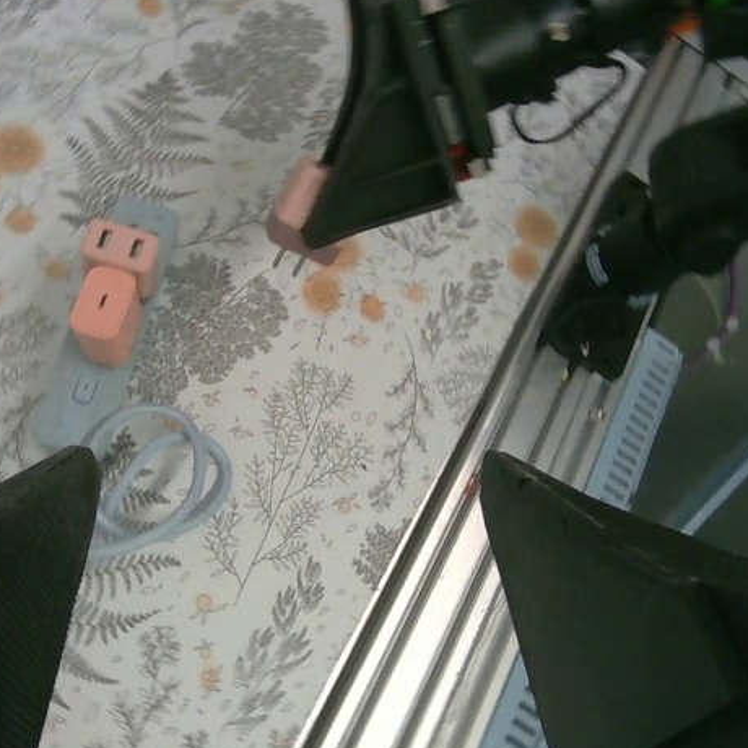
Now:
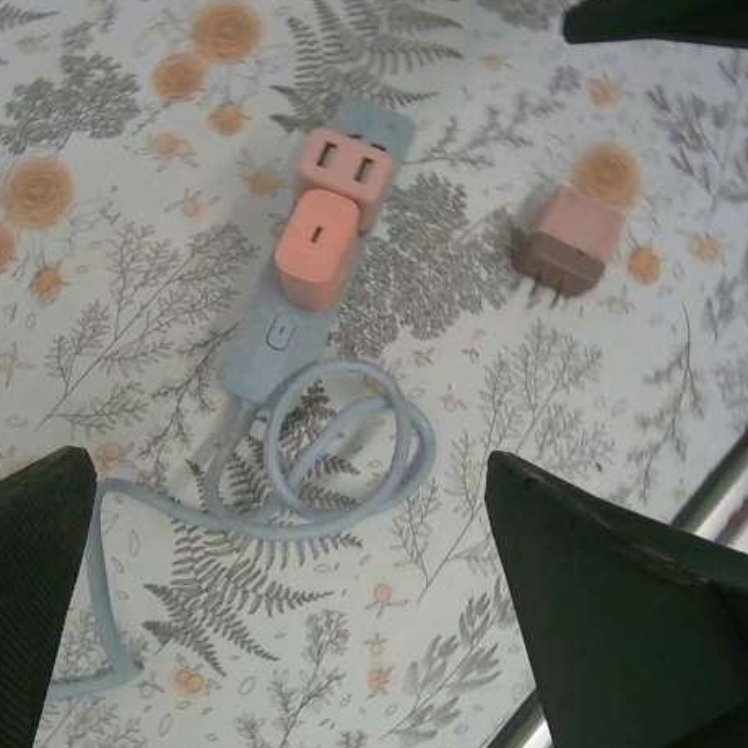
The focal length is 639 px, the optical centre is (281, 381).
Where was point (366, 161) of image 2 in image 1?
[138, 242]
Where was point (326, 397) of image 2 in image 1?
[133, 442]
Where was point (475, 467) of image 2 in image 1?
[266, 482]
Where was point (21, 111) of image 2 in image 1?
out of view
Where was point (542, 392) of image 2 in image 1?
[311, 414]
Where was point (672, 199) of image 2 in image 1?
[384, 258]
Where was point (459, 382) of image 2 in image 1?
[244, 415]
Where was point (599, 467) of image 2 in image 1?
[363, 467]
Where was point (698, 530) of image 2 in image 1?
[444, 505]
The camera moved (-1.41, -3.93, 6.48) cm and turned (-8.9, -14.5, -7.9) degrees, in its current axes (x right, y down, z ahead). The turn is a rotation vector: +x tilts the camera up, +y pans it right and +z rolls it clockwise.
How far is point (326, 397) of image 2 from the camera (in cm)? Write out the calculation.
Same point in image 1: (133, 442)
Lens distortion: small
Corrected for the turn = (133, 442) rotated by (8.9, 14.5, 7.9) degrees = (297, 333)
Disparity in y = 333 - 397 = -64 px
Pixels from centre = 333 - 381 = -48 px
Depth = (focal length * move down - pixels from centre * move ahead) / disparity = (639 * (-3.93) - (-48) * 6.48) / (-64) = (-2511.27 - (-311.04)) / (-64) = -2200.23 / (-64) = 34.4 cm
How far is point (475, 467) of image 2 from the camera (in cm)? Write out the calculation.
Same point in image 1: (266, 482)
Lens distortion: small
Corrected for the turn = (266, 482) rotated by (8.9, 14.5, 7.9) degrees = (422, 391)
Disparity in y = 391 - 467 = -76 px
Pixels from centre = 391 - 381 = 10 px
Depth = (focal length * move down - pixels from centre * move ahead) / disparity = (639 * (-3.93) - 10 * 6.48) / (-76) = (-2511.27 - 64.8) / (-76) = -2576.07 / (-76) = 33.9 cm
